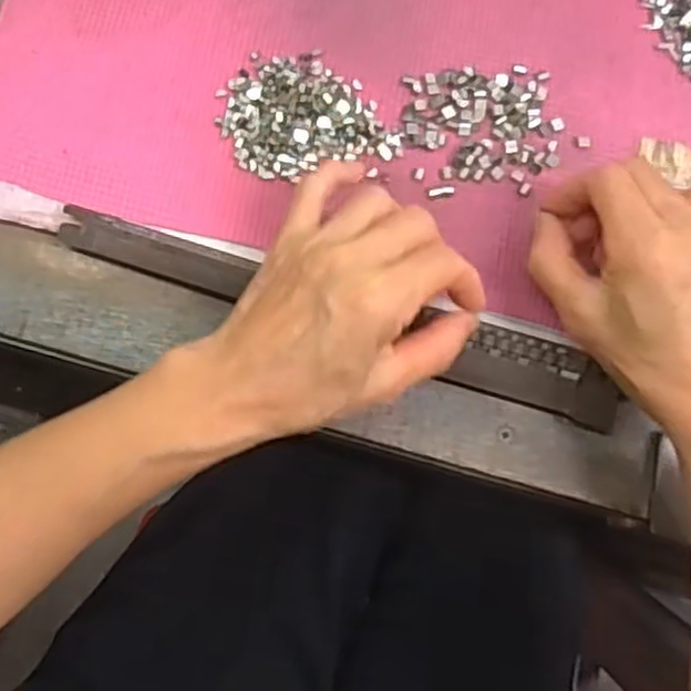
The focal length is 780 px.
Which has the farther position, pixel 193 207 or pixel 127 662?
pixel 127 662

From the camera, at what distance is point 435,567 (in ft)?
1.839

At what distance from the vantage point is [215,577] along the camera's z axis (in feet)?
1.691

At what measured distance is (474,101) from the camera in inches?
16.69

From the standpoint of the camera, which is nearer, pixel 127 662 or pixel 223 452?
pixel 223 452

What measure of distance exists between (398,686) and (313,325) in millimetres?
315

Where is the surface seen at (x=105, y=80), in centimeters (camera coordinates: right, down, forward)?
(-13.4, -14.8, 40.4)

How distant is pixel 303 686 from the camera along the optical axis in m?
0.520

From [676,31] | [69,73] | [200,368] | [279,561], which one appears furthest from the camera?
[279,561]

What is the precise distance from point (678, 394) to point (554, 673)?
10.78 inches

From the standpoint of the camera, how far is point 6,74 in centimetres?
39.6

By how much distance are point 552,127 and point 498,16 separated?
0.244 feet

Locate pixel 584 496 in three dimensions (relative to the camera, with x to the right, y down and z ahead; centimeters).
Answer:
(11.6, 7.1, 41.9)

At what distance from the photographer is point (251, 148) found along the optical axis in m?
0.404

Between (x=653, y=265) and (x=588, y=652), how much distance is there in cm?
69.7

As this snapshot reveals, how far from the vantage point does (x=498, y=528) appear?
1.834 feet

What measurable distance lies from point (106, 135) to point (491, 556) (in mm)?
371

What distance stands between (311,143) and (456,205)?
84 mm

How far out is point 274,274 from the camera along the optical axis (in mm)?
343

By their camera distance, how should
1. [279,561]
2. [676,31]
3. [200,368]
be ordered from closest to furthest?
[200,368]
[676,31]
[279,561]

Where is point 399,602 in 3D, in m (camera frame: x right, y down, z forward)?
(0.032, 0.168, 0.558)

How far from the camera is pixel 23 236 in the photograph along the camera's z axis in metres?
0.395
